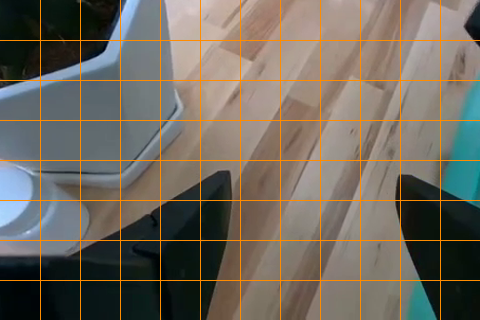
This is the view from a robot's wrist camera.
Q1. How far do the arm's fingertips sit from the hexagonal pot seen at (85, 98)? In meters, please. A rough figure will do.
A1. 0.12

